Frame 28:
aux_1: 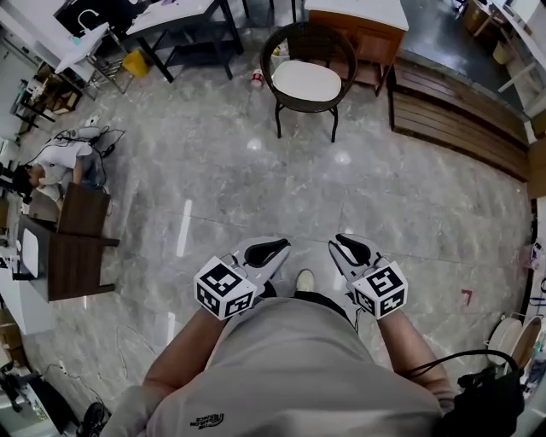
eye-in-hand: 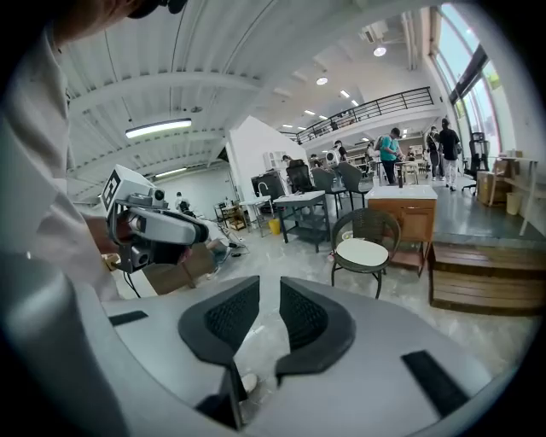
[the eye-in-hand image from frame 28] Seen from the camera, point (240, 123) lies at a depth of 2.69m.
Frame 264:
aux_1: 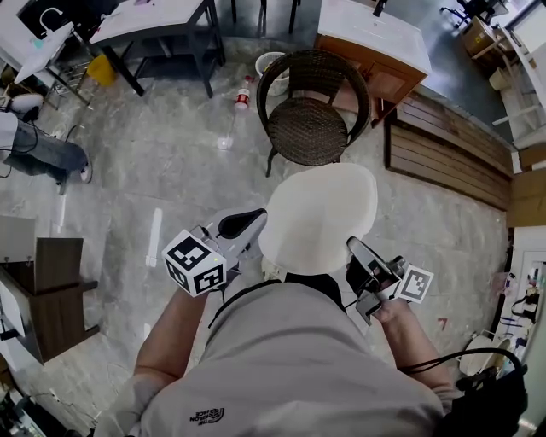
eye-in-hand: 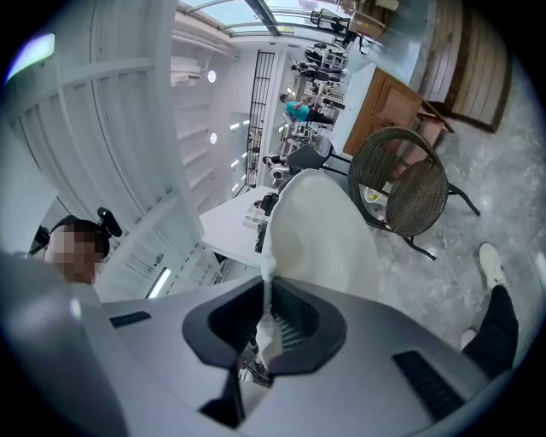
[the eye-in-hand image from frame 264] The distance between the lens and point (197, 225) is 2.68m.
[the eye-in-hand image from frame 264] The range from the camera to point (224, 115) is 5.24m.
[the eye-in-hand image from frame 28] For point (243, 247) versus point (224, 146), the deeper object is point (224, 146).
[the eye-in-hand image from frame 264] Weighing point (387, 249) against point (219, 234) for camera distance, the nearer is point (387, 249).
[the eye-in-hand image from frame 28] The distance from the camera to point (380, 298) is 0.76m.
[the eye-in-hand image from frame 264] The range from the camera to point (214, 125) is 5.21m.
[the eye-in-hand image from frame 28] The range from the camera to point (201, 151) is 4.19m.
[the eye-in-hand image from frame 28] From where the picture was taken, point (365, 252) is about 0.84m away.
